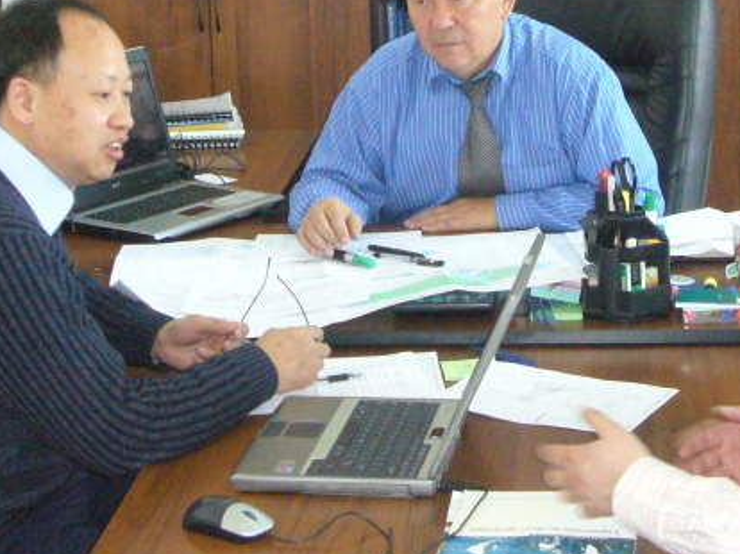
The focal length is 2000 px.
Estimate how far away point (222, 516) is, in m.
2.267
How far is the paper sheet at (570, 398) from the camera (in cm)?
274.1
